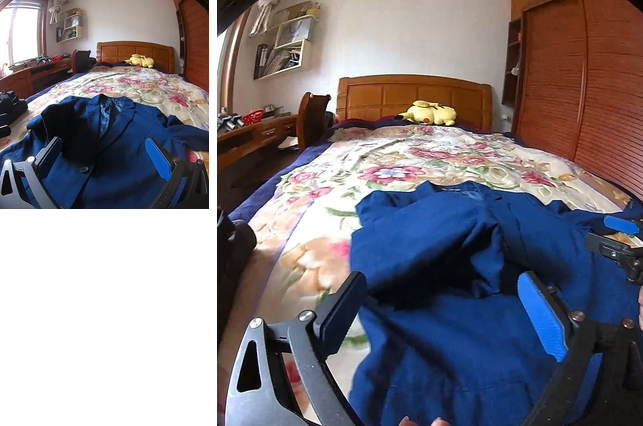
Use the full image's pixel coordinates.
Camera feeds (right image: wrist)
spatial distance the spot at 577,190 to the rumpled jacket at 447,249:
707 mm
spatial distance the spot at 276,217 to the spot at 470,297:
438 mm
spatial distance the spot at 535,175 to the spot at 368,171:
617 mm
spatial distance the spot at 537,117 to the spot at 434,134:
816 mm
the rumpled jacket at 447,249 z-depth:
203 mm
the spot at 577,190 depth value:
626 mm
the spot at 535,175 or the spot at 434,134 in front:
the spot at 535,175
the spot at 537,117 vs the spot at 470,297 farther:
the spot at 537,117
